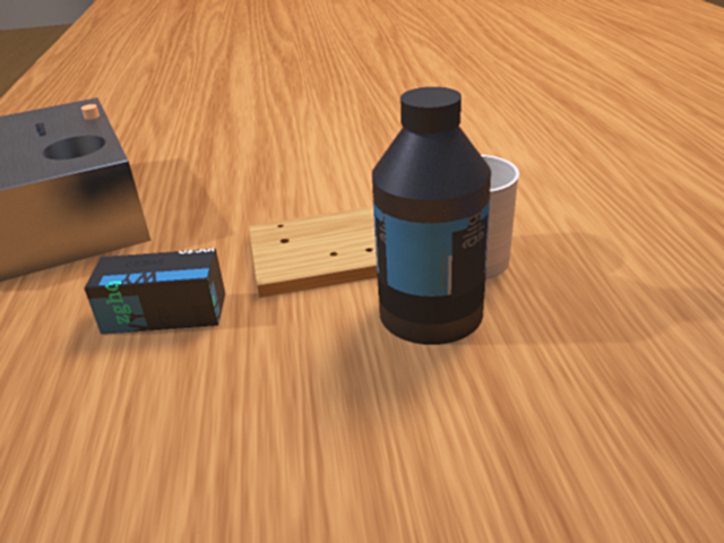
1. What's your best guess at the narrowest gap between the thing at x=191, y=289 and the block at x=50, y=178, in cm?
6.8 centimeters
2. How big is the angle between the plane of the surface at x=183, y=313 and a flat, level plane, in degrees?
90 deg
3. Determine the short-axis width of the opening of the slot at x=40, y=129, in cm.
0.6 centimeters
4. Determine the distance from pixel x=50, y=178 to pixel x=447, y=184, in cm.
27.3 centimeters
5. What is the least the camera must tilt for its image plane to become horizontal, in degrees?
56 deg
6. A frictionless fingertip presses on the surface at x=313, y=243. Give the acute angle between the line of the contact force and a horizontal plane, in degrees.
90 deg
